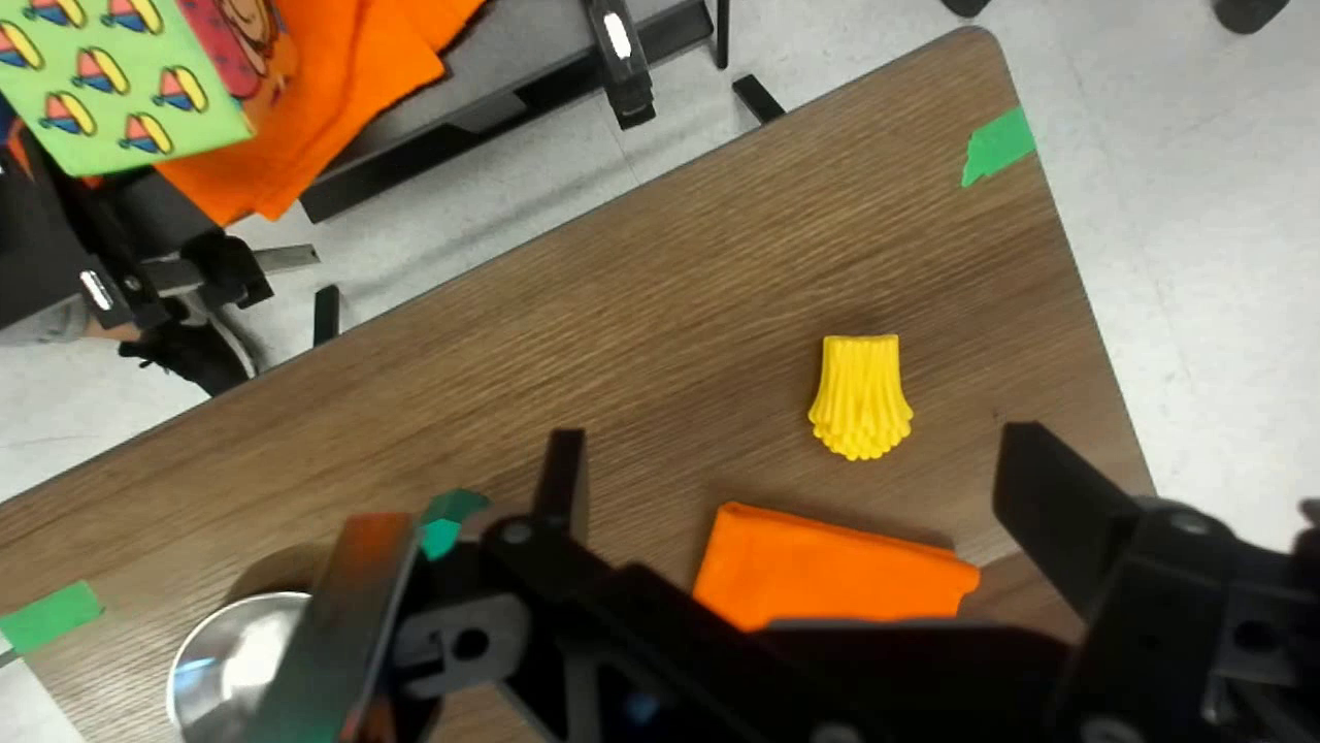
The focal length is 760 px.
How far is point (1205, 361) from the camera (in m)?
1.144
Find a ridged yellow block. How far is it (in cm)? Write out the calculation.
Pixel: (859, 416)
Edges: (859, 337), (861, 460)
Span in the image = sqrt((861 - 859)^2 + (460 - 337)^2) = 123 px
Real span: about 6.7 cm
Distance from the camera = focal length * real span / span in the image = 760 * 6.7 / 123 = 41.4 cm
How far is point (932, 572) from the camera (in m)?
0.442
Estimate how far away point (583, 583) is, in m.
0.096
